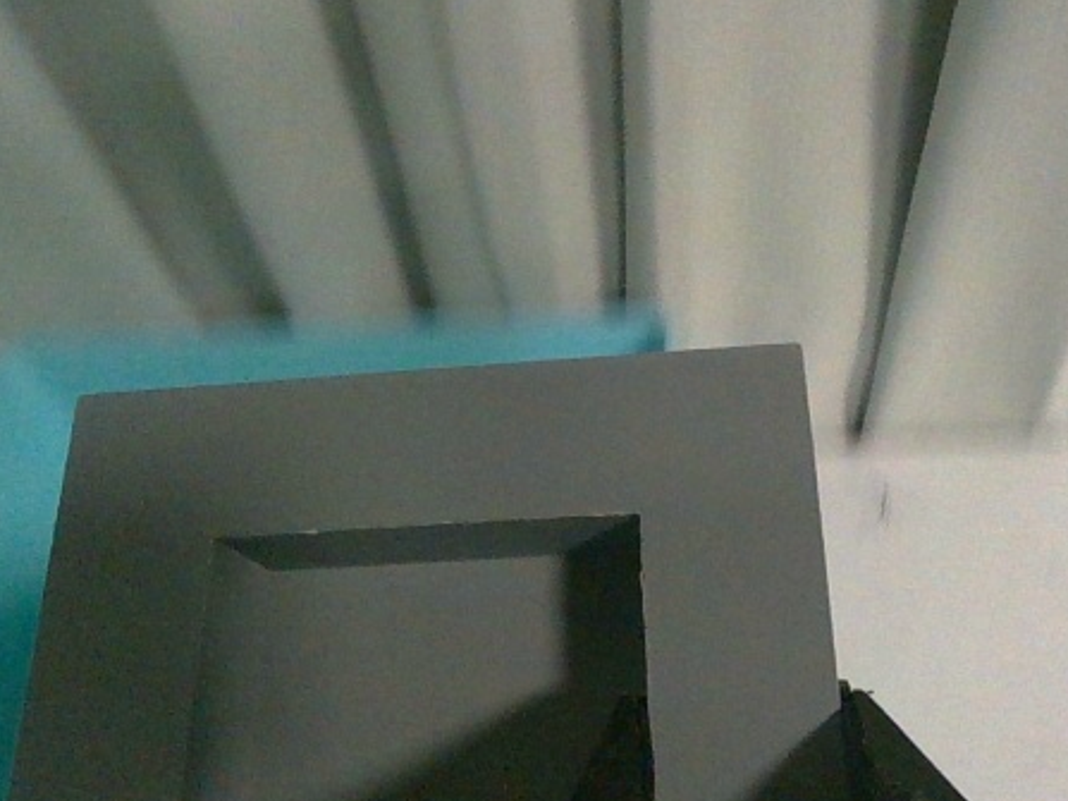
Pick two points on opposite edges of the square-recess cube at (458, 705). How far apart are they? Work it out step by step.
Physical span ≈ 8.7 cm
Opposite edges: (27, 705), (837, 705)
Span in the image = 837 − 27 = 810 px
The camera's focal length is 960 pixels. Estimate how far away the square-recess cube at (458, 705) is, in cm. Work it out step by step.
Depth = focal length × physical span / span in the image = 960 × 8.7 / 810 = 10.3 cm
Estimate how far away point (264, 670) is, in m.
0.112
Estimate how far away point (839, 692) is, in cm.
9.5
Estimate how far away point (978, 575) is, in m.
0.396
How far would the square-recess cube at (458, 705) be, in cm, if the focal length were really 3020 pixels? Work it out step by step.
Depth = focal length × physical span / span in the image = 3020 × 8.7 / 810 = 32.4 cm
